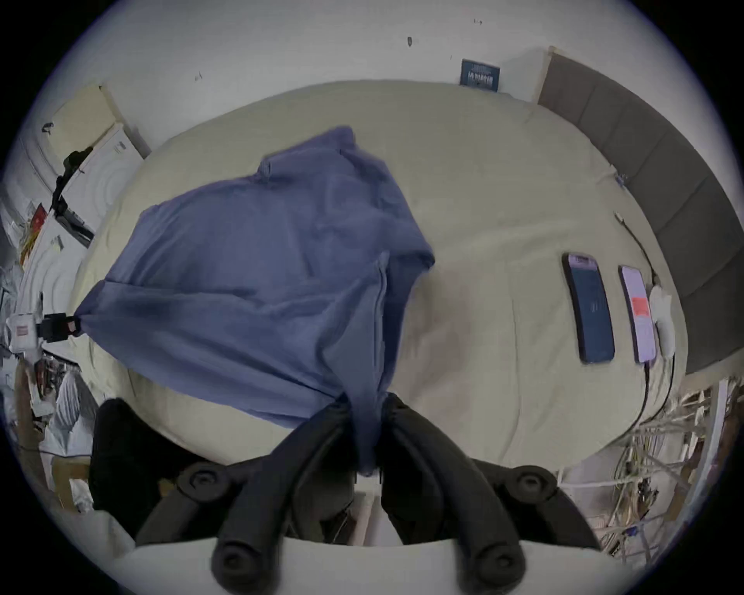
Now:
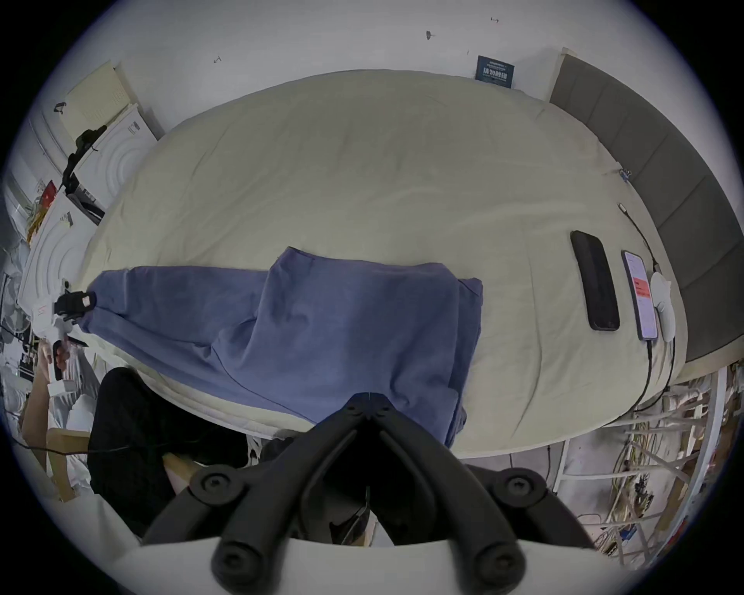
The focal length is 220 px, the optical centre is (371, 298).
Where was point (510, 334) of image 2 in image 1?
[487, 383]
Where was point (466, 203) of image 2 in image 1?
[443, 231]
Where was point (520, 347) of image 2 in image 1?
[499, 395]
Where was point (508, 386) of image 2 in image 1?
[483, 437]
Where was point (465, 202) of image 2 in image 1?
[442, 230]
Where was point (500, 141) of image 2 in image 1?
[484, 152]
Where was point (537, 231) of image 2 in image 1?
[524, 257]
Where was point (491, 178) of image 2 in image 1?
[474, 197]
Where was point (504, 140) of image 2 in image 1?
[489, 150]
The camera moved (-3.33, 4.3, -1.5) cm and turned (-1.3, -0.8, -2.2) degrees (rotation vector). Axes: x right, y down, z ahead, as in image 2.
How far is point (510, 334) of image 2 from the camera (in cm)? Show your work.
Match in image 1: (487, 383)
Lens distortion: too large to triangulate
Estimated depth ≈ 19.5 cm
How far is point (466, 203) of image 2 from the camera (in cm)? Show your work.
Match in image 1: (443, 231)
Lens distortion: too large to triangulate
Estimated depth ≈ 25.1 cm
